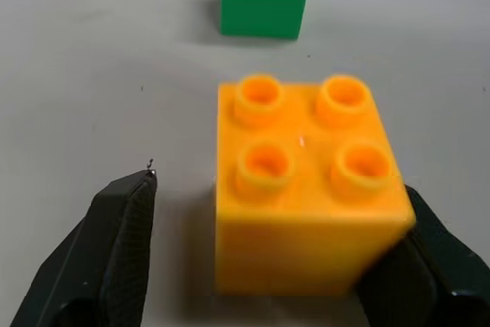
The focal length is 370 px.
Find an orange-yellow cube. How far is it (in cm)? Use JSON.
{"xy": [312, 202], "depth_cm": 6.3}
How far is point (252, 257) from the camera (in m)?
0.071
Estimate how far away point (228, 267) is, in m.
0.074
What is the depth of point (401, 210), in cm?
6.3
